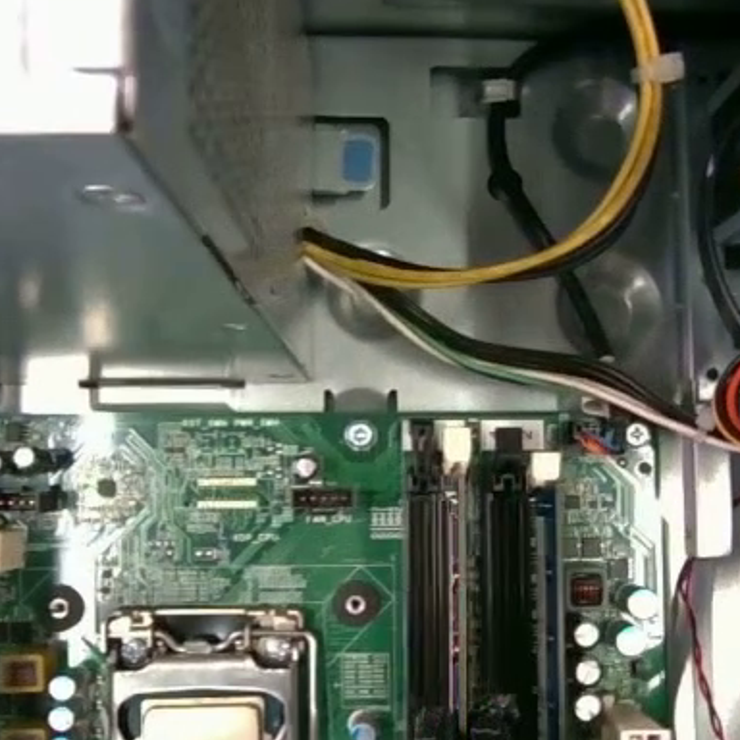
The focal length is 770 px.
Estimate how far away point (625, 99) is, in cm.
21.9
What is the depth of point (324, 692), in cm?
19.5
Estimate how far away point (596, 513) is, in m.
0.200
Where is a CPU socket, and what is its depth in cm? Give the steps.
Location: (214, 692)
Edge pixels: (112, 736), (314, 732)
Size in pixels = √((314 - 112)² + (736 - 732)²) = 202 px
True size ≈ 4.9 cm
Depth = focal length × true size / size in pixels = 770 × 4.9 / 202 = 18.7 cm
